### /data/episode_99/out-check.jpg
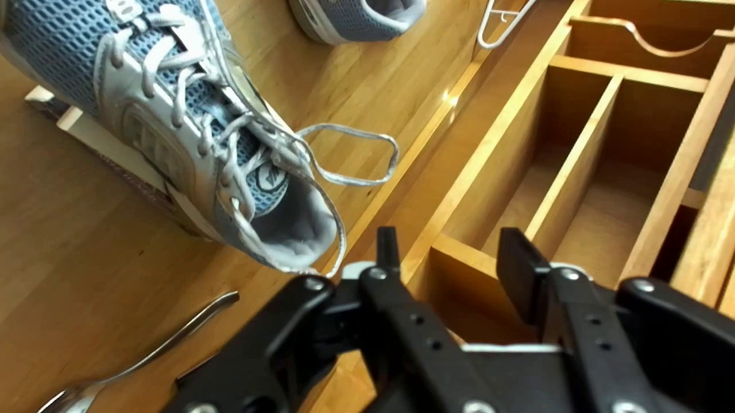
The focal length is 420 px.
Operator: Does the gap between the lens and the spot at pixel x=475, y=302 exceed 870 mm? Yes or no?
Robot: no
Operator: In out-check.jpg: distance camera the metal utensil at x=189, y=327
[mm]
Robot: Around 421 mm.
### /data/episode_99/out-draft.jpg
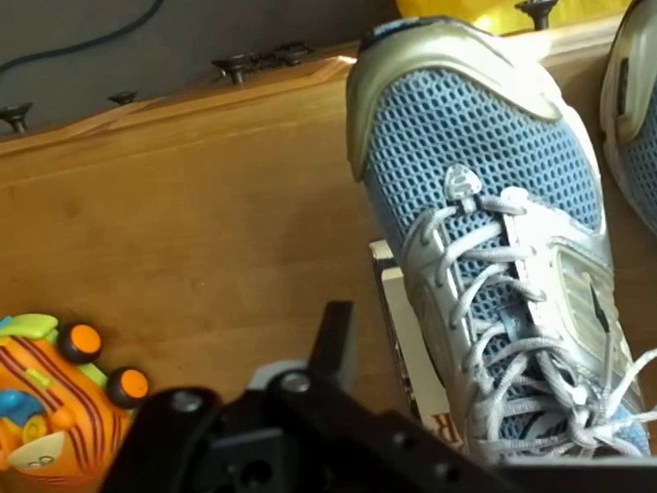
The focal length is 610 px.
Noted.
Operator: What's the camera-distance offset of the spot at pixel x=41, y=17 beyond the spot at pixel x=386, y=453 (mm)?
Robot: The spot at pixel x=41, y=17 sits 1063 mm further back.
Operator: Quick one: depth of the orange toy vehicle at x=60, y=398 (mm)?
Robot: Close to 405 mm.
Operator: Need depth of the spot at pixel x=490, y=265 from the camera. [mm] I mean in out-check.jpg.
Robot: Looks like 394 mm.
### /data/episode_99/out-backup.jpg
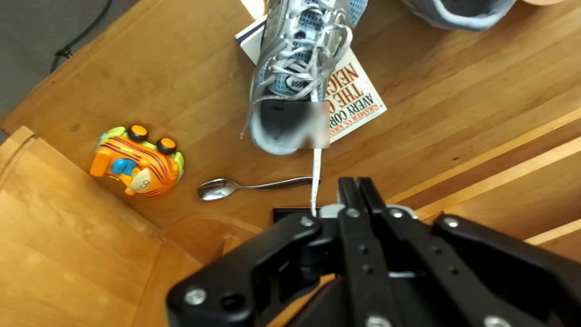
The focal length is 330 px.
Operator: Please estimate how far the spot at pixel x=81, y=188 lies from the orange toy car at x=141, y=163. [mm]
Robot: I'd say 135 mm.
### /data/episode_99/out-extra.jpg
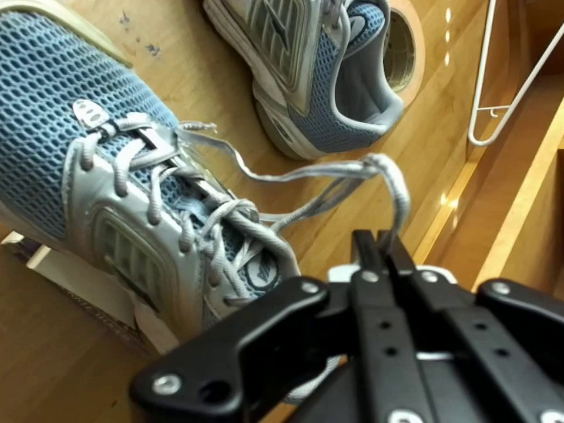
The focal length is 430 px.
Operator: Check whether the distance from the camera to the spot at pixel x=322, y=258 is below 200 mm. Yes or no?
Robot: no
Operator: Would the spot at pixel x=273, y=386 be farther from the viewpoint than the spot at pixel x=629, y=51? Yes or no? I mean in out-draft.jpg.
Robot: no
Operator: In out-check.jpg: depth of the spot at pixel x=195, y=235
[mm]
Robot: Depth: 386 mm.
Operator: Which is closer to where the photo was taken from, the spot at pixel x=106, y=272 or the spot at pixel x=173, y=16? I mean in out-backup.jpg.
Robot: Looks like the spot at pixel x=173, y=16.
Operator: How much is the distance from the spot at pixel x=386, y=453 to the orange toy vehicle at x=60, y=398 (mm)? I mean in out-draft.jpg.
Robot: Somewhere around 369 mm.
